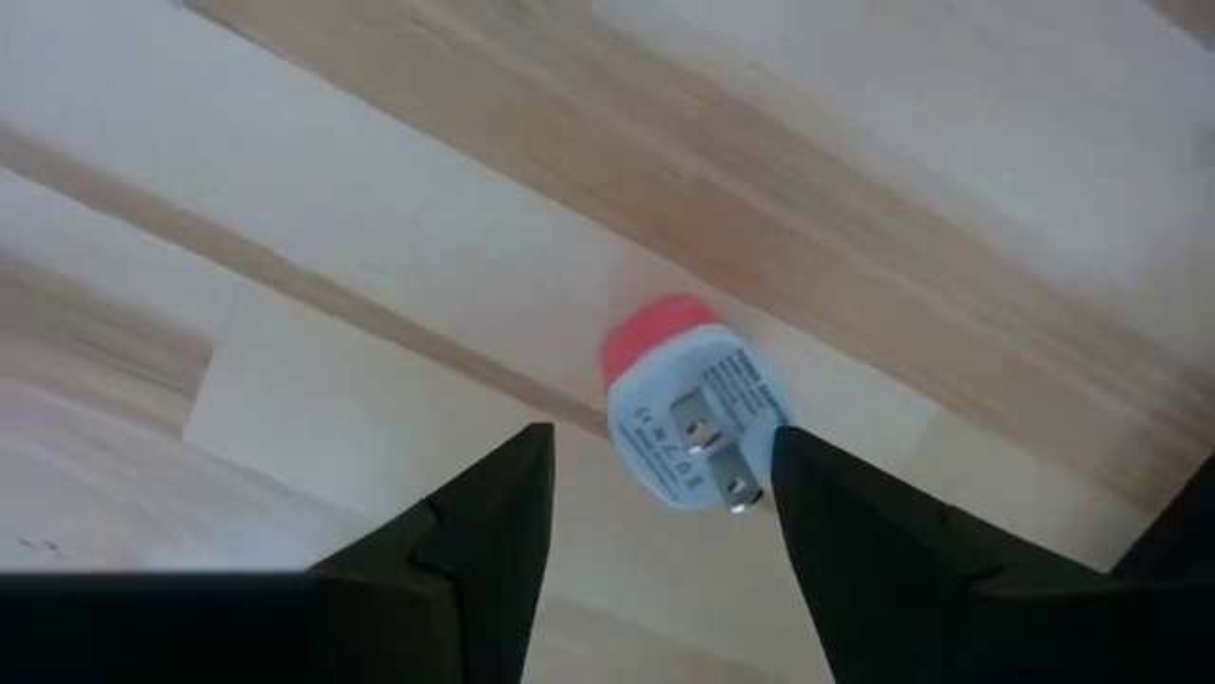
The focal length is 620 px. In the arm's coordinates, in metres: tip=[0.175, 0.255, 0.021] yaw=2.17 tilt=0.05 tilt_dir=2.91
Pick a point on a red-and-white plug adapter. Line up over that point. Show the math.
Red-and-white plug adapter: at (693, 418)
Spot straight below the gripper: (667, 446)
Error right in the image ≈ 0.005 m
Error up in the image ≈ 0.005 m
Image right, in the arm's axes = (cos(yaw), sin(yaw)) = (cos(2.17), sin(2.17)) = (-0.564, 0.826)
Image up, in the arm's axes = (-sin(yaw), cos(yaw)) = (-0.826, -0.564)
Move = error right × image right + error up × image up = 0.005 × (-0.564, 0.826) + 0.005 × (-0.826, -0.564) = (-0.007, 0.001) m
Target = tip + move = (0.175, 0.255) + (-0.007, 0.001) = (0.168, 0.256) m
Length of the move = √((-0.007)² + 0.001²) = 0.007 m
Lined up already (within 0.02 m)? 0.007 < 0.02, so yes
